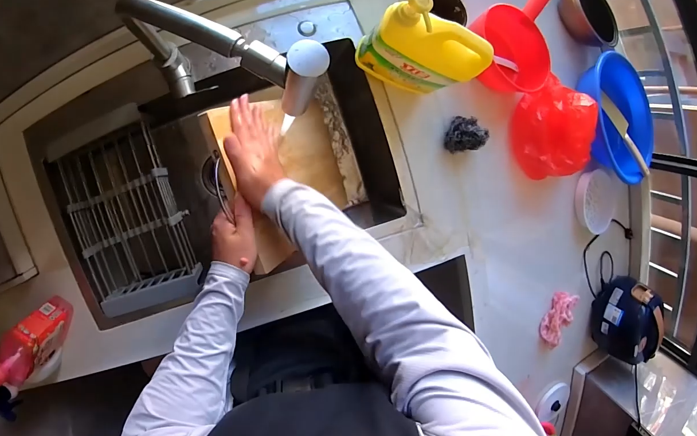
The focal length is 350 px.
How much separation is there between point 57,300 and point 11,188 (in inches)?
10.34

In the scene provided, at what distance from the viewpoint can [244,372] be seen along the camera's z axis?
0.450 m

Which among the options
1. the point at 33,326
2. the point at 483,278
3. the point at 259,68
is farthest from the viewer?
the point at 483,278

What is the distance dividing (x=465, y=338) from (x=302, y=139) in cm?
44.3

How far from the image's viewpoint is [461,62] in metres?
0.437

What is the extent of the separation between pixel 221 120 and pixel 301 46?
0.285 metres

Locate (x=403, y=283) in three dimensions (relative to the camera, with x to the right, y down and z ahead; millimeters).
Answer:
(63, 71, 389)

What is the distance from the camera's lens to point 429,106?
2.158 feet

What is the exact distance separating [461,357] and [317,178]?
43.4 cm

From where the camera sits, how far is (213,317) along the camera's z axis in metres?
0.418

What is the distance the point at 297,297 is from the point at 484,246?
1.335 feet

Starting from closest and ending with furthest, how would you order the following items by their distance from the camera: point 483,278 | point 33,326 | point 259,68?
point 259,68 < point 33,326 < point 483,278

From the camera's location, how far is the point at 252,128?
1.592 ft

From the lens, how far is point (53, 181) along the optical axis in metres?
0.499

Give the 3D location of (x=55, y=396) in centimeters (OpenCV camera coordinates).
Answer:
(-85.2, 51.7, 67.7)

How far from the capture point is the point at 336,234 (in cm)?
42.4

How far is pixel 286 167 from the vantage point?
0.593m

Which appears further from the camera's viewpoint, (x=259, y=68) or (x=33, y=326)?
(x=33, y=326)

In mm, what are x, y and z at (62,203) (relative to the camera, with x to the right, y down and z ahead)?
(-531, -48, 508)

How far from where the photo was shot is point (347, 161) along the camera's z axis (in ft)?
2.754

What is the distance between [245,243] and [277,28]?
0.398m
